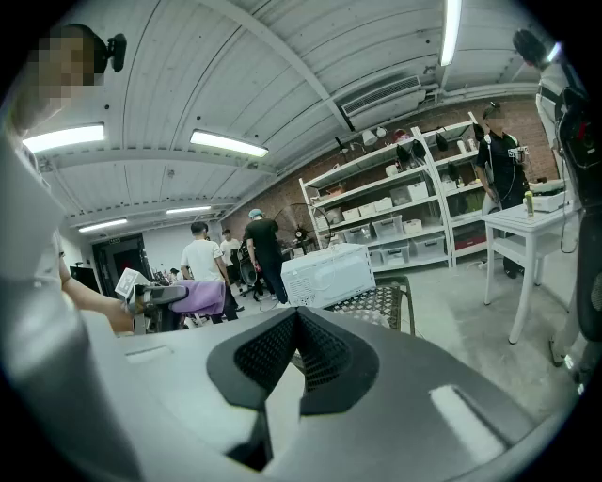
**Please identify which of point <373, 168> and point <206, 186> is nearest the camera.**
Point <373, 168>, it seems.

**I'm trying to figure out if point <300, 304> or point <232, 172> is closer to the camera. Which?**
It's point <300, 304>.

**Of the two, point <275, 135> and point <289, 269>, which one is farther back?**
It would be point <275, 135>.

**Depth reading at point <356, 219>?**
2.07 m or so.

